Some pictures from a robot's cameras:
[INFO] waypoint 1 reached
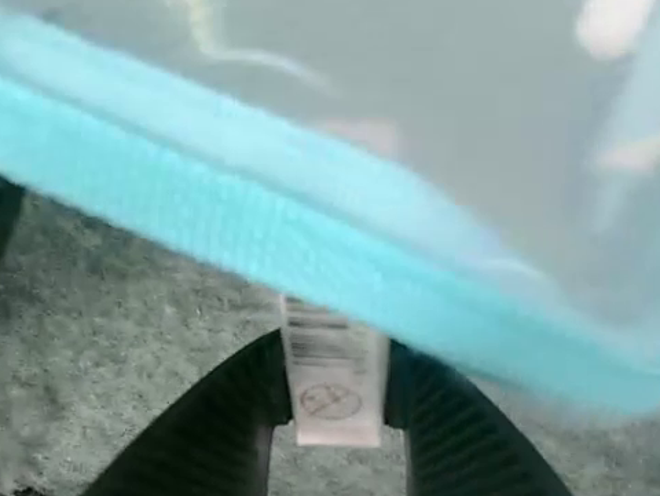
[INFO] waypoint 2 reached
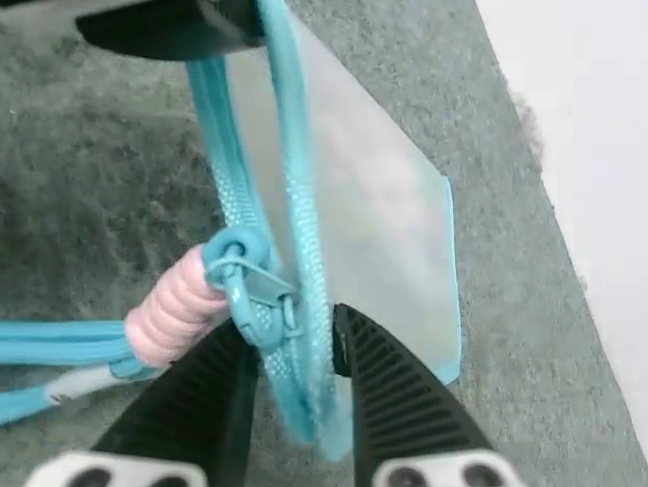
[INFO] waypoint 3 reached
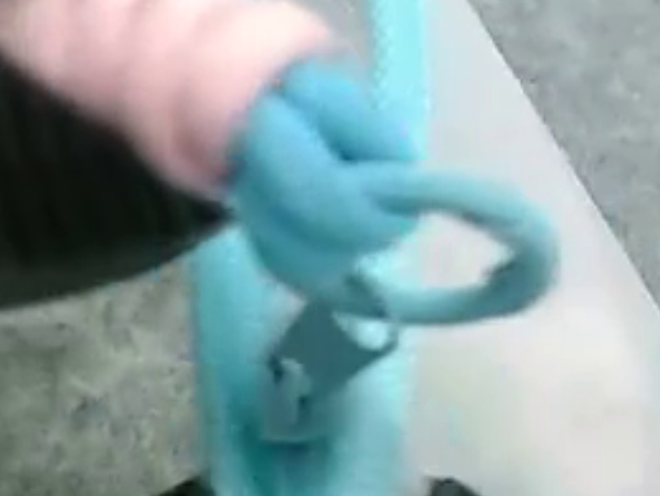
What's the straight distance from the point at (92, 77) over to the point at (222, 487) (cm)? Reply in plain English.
~5.4 cm
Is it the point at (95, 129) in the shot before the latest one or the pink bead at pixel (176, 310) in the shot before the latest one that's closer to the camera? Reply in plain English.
Should be the pink bead at pixel (176, 310) in the shot before the latest one.
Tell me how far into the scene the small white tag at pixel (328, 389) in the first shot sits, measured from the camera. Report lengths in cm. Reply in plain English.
Approximately 11.4 cm.
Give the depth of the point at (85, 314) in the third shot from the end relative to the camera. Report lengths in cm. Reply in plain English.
It's roughly 22.3 cm from the lens.
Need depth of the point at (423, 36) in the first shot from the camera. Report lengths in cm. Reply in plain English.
Its depth is about 14.0 cm.
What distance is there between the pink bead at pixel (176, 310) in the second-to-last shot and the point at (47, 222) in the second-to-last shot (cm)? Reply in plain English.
Around 9.2 cm, point to point.
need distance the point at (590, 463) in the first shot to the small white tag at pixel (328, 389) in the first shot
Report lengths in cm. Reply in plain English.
16.4 cm
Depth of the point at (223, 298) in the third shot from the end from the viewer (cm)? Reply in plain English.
Around 21.4 cm.
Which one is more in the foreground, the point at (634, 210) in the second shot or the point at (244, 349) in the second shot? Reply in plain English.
The point at (244, 349) in the second shot is closer to the camera.
